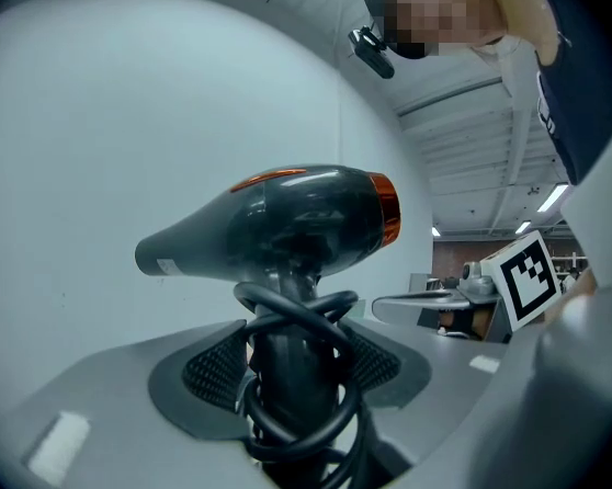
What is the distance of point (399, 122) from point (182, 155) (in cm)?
192.9

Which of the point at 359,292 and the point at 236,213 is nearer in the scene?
the point at 236,213

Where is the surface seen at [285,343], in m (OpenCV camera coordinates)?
(-0.011, 0.054, 0.082)

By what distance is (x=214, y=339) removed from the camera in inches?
2.82

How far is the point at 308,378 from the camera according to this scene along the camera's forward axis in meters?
0.077

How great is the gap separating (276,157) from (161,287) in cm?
47.5

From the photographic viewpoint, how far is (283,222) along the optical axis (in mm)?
95

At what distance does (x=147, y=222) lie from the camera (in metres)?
0.267

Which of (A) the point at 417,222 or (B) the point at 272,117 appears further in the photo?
(A) the point at 417,222

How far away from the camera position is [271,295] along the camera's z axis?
3.41 inches

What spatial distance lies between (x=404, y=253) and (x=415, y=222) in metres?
0.409

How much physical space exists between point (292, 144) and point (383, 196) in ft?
1.723

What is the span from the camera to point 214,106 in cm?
34.6

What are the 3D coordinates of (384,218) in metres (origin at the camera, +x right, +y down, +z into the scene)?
(0.053, -0.017, 0.106)

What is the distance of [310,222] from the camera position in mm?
98

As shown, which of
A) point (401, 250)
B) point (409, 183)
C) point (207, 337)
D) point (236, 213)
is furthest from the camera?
point (409, 183)

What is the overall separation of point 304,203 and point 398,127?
1851 millimetres

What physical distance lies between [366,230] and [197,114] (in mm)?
518

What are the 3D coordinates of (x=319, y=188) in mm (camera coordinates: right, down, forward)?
(8, -34, 97)

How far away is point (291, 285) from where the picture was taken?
97 mm

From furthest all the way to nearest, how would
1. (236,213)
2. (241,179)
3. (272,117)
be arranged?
(272,117) → (241,179) → (236,213)

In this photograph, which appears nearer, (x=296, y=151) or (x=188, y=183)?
(x=188, y=183)

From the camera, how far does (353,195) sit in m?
0.100
